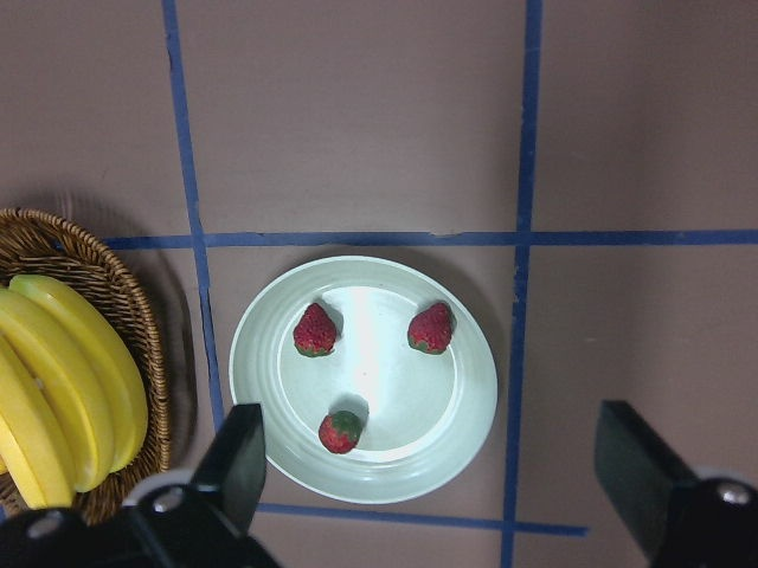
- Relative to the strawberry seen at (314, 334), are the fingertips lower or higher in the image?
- Lower
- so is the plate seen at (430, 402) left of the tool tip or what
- No
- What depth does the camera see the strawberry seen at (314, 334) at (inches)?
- ~15.3 inches
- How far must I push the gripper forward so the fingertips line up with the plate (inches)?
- ~9.4 inches
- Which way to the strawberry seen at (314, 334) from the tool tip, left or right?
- Left
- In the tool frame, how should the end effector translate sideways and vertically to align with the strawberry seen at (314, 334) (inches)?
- Left: 2.7 inches, then down: 1.7 inches
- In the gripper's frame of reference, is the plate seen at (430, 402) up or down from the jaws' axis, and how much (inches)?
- Down: 4.0 inches
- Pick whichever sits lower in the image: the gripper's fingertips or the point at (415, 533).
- The point at (415, 533)
